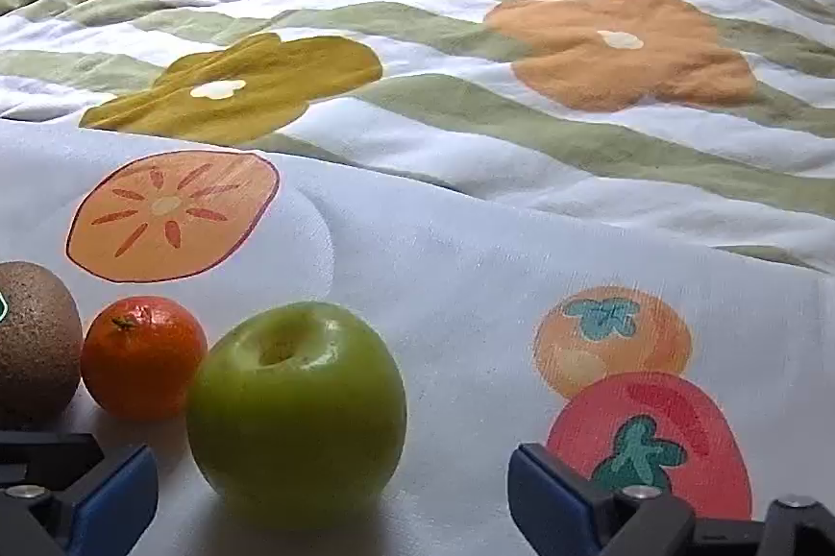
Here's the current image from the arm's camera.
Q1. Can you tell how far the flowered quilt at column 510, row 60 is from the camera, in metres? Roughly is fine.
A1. 0.66 metres

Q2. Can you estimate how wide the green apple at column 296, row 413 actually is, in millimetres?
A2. 45 millimetres

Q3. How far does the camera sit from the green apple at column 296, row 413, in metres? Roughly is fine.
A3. 0.13 metres

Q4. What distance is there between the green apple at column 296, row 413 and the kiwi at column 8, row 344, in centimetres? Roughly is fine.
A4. 10 centimetres

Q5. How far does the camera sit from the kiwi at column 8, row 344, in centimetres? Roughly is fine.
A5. 19 centimetres

